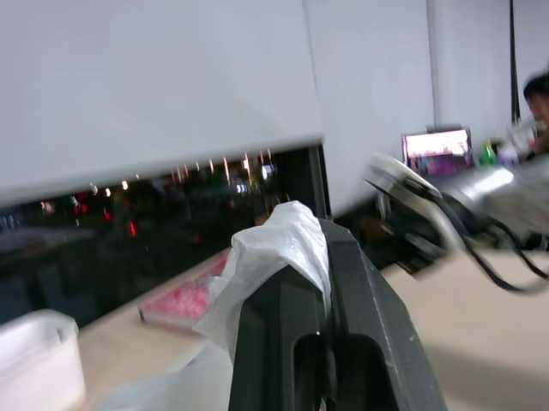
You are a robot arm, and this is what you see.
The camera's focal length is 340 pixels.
Prompt: What's the camera depth reading for the surface at <482, 219>?
Response: 11 inches

Prompt: Please compute the straight-line distance between the surface at <482, 219> and the surface at <153, 157>.
Response: 28 inches

Prompt: Depth estimate for the surface at <183, 278>, please.
Response: 27 inches

Prompt: How much further from the camera does the surface at <208, 18> appear to be than the surface at <503, 206>?
Response: 24 inches

